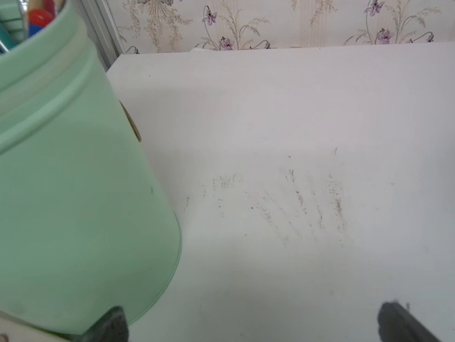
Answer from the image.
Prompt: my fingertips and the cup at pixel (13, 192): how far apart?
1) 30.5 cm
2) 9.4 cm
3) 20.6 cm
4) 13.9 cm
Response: 2)

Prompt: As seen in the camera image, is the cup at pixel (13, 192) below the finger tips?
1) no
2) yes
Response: 1)

